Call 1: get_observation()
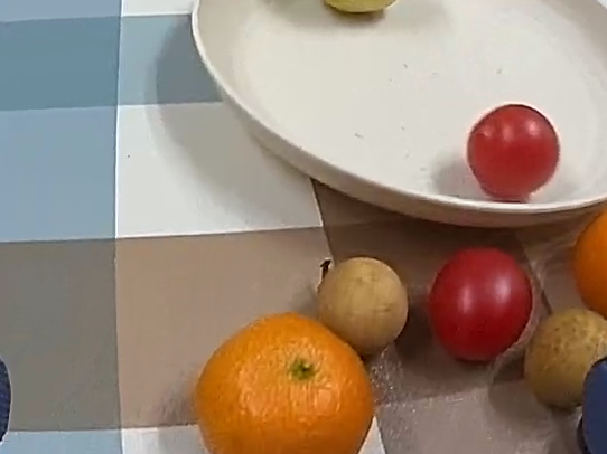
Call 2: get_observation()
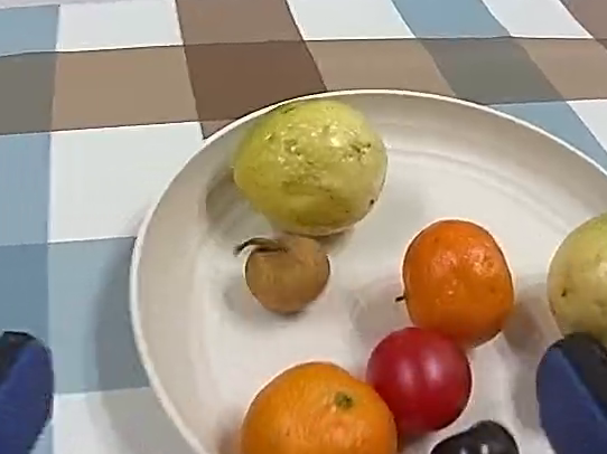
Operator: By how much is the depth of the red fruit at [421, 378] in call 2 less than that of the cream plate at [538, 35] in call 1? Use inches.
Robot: 5.9 inches
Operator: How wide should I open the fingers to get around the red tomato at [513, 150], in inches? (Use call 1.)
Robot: roughly 1.4 inches
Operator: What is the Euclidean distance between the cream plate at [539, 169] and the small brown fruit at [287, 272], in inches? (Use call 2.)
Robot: roughly 5.6 inches
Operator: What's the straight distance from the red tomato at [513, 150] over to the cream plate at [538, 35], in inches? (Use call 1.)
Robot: roughly 5.5 inches
